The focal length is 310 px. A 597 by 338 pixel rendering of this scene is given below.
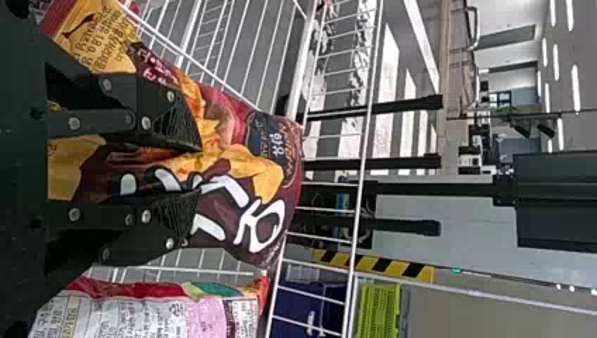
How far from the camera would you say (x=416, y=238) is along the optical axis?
1872 mm

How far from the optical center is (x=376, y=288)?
1.561m

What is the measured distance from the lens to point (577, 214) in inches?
37.89

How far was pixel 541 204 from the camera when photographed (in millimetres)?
976

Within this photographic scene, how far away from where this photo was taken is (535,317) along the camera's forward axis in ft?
4.728

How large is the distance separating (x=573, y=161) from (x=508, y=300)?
2.284 ft

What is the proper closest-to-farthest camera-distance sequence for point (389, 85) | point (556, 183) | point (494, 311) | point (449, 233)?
point (556, 183) < point (494, 311) < point (449, 233) < point (389, 85)

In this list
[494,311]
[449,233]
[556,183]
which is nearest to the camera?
[556,183]

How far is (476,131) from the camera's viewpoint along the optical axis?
27.220ft

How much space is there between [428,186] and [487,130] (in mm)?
8420

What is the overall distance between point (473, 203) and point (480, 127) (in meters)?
7.669

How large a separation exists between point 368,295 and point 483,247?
2.290ft

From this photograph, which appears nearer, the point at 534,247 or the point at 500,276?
the point at 534,247

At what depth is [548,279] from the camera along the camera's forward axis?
4.834ft

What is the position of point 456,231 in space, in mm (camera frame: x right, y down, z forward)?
(890, 371, 1760)

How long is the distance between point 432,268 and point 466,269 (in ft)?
0.573

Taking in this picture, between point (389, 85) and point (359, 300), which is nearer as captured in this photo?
point (359, 300)

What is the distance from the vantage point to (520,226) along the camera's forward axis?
41.02 inches

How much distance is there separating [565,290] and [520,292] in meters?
0.181

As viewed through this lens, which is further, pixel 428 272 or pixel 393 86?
pixel 393 86

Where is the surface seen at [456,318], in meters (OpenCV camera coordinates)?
(0.817, 0.804, 1.610)

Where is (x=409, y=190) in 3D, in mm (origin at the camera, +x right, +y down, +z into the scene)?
(416, 91, 1201)

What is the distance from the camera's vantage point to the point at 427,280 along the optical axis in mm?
1721
